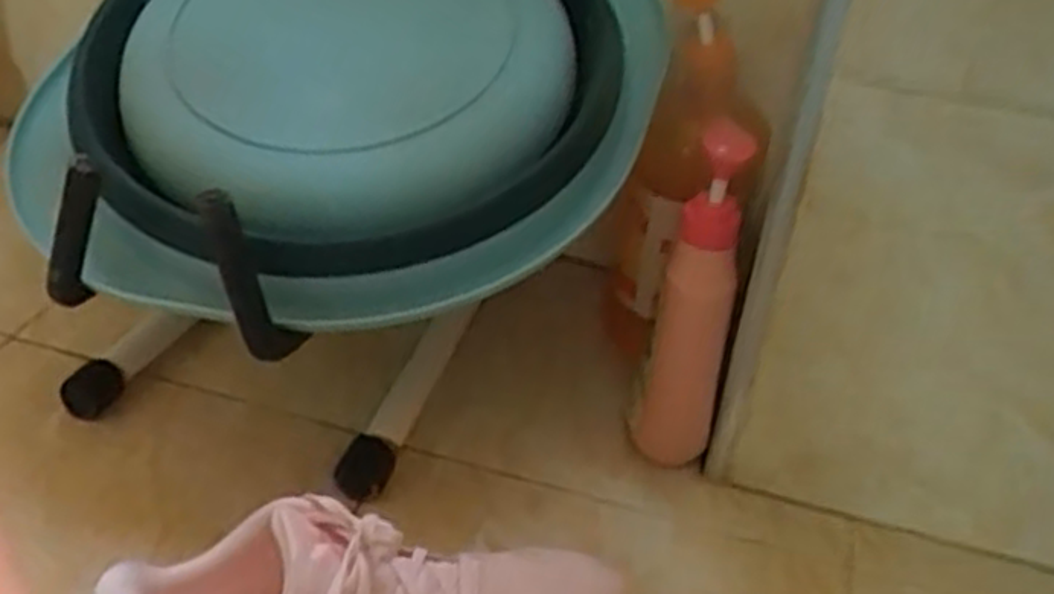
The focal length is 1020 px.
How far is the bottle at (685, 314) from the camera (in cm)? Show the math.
Opposite edges: (729, 118), (660, 464)
Physical size ~ 22.6 cm
Size in the image = sqrt((729 - 660)**2 + (464 - 118)**2) = 353 px
Distance = focal length * physical size / size in the image = 1020 * 22.6 / 353 = 65.3 cm
